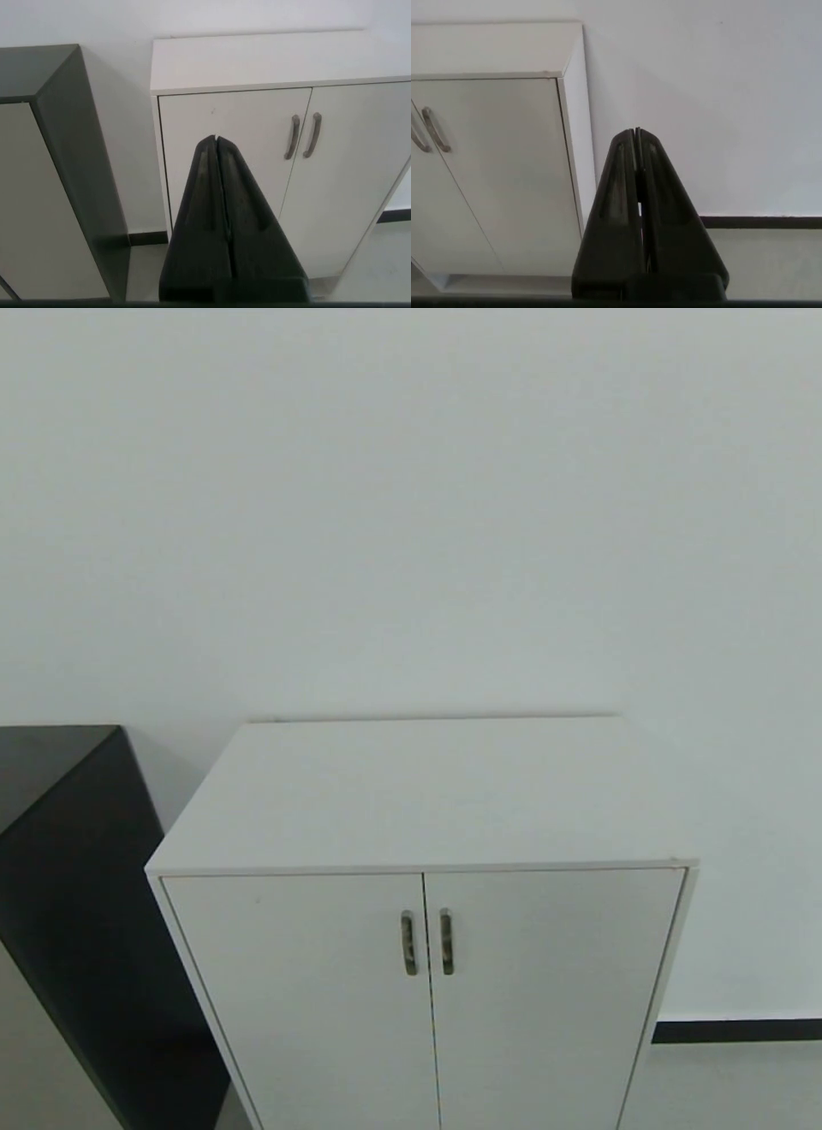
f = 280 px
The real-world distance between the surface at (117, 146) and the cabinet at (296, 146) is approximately 59.0 centimetres.
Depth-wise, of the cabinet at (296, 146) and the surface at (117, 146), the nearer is the cabinet at (296, 146).
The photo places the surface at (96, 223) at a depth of 79.4 centimetres.
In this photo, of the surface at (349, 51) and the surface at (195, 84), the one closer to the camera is the surface at (195, 84).
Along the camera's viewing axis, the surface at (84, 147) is 72.4 centimetres out.
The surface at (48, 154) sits 54.9 centimetres from the camera.
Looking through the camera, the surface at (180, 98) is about 50.5 centimetres away.
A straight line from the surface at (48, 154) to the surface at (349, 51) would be 69.5 centimetres long.
